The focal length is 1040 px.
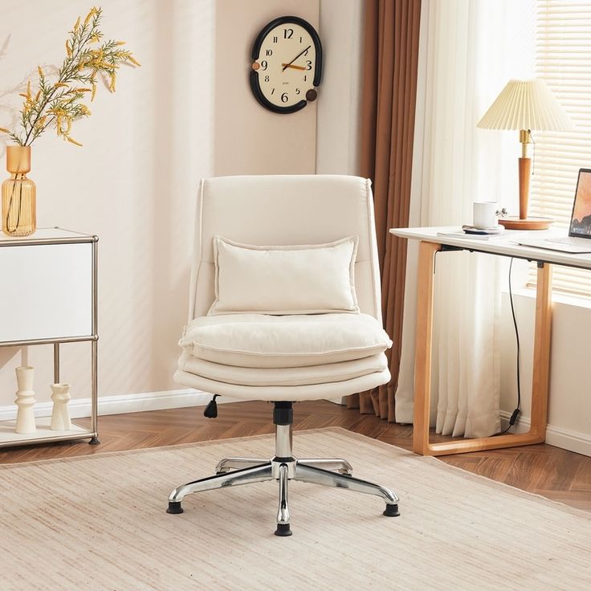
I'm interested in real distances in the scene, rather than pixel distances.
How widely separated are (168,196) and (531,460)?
5.92 ft

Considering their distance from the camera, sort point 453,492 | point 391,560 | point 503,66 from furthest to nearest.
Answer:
point 503,66
point 453,492
point 391,560

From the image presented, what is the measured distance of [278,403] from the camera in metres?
2.96

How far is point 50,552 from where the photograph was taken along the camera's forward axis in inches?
106

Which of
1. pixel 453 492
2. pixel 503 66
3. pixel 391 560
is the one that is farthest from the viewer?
pixel 503 66

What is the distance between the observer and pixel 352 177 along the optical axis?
3.32m

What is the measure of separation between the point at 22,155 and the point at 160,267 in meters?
0.85

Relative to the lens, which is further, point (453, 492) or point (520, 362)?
point (520, 362)

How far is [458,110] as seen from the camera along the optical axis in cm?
394

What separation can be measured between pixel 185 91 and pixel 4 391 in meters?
1.42

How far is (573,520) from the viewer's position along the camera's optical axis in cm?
300

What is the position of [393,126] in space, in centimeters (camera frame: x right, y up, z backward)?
(40, 69, -423)

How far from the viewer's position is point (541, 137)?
4.09 meters

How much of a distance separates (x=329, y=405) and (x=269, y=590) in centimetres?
207

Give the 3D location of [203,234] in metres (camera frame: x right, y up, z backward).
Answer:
(-0.28, 0.19, -3.22)

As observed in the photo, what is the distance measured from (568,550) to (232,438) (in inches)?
58.2

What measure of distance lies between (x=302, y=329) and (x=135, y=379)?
167 centimetres

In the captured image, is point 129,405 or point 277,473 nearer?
point 277,473

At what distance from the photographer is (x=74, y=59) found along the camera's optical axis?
3969mm

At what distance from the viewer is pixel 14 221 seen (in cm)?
369

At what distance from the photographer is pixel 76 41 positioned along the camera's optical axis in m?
3.99

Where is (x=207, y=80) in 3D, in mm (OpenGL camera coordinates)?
(-369, 901, -4359)

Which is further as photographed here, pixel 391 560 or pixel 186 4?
pixel 186 4
